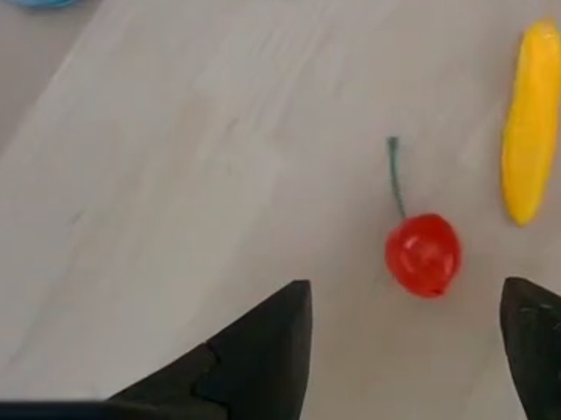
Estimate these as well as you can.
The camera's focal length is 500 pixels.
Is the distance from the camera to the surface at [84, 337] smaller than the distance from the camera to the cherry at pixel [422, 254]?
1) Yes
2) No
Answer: 2
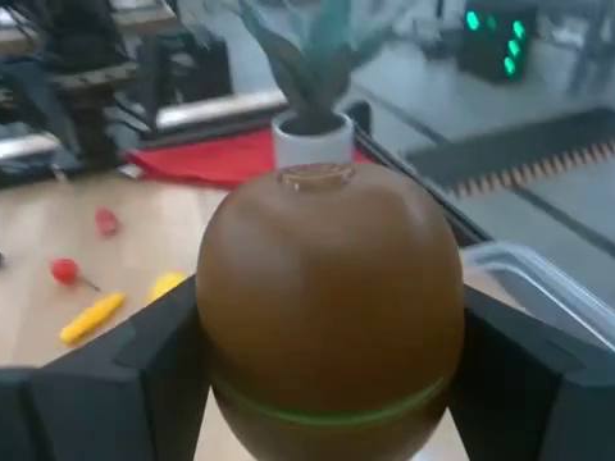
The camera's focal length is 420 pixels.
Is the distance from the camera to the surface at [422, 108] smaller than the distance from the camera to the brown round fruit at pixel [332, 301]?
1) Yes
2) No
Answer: 2
